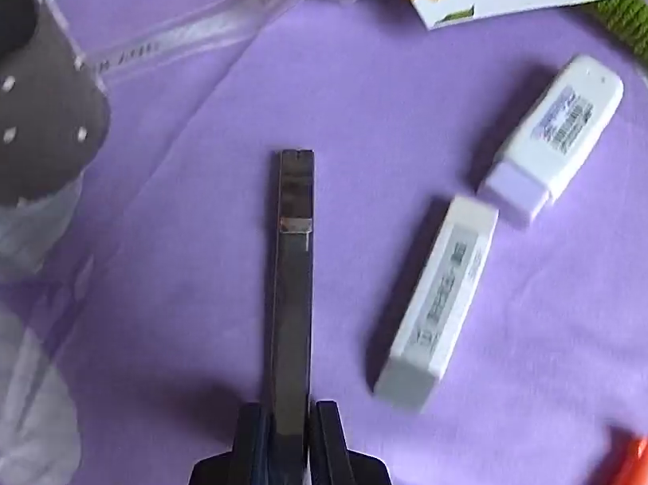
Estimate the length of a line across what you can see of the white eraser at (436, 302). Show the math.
Real size ≈ 1.6 cm
Opposite edges: (413, 293), (466, 315)
Size in pixels = sqrt((466 - 413)^2 + (315 - 293)^2) = 57 px
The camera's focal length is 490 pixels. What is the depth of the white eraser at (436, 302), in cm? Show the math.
Distance = focal length * real size / size in pixels = 490 * 1.6 / 57 = 13.8 cm
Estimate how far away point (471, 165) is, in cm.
15.4
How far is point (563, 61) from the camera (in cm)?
16.6
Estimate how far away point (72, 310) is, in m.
0.153
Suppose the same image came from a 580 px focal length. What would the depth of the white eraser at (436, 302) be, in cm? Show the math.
Distance = focal length * real size / size in pixels = 580 * 1.6 / 57 = 16.3 cm
